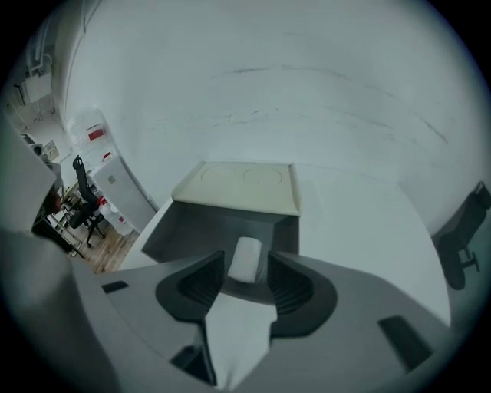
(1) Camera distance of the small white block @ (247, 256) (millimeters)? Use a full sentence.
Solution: The estimated depth of the small white block @ (247, 256) from the camera is 143 millimeters.
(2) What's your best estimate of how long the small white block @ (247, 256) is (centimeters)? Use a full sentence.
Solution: Taking its longest dimension, the small white block @ (247, 256) measures about 5.9 centimeters.
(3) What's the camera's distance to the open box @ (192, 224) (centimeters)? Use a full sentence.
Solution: Relative to the camera, the open box @ (192, 224) sits at a depth of 22.5 centimeters.
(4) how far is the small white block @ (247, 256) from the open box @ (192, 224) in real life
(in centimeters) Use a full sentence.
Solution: The small white block @ (247, 256) lies at a distance from the open box @ (192, 224) of about 14.2 centimeters.
